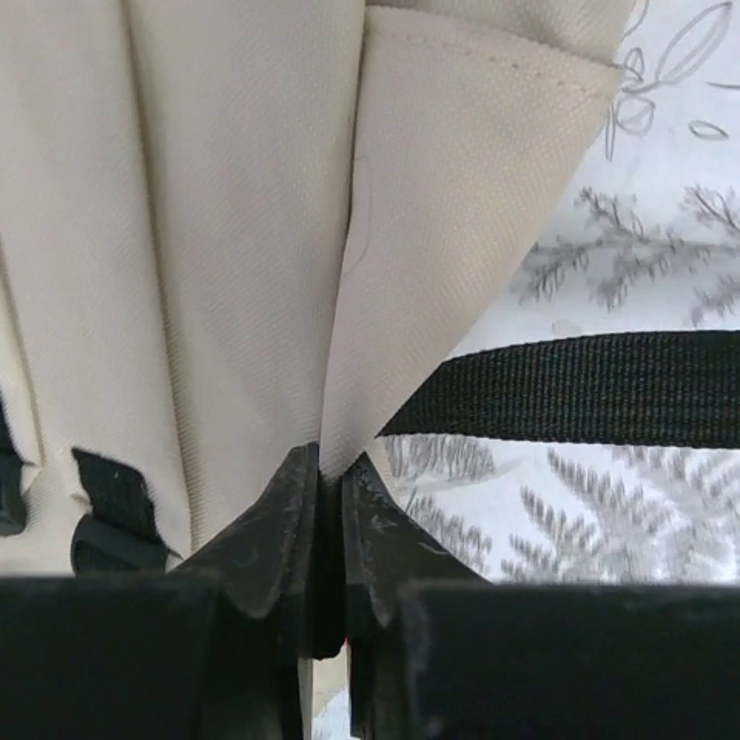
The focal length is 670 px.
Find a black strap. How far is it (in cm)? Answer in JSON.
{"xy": [703, 389], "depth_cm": 15.1}
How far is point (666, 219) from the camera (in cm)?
17.4
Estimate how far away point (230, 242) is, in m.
0.167
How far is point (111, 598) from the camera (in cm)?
3.4
